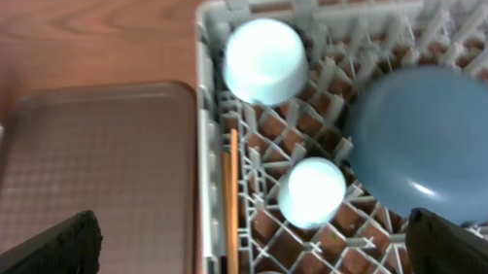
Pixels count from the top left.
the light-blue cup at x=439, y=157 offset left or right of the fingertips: Right by 0.199 meters.
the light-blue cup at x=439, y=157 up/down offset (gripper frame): Down by 0.098 meters.
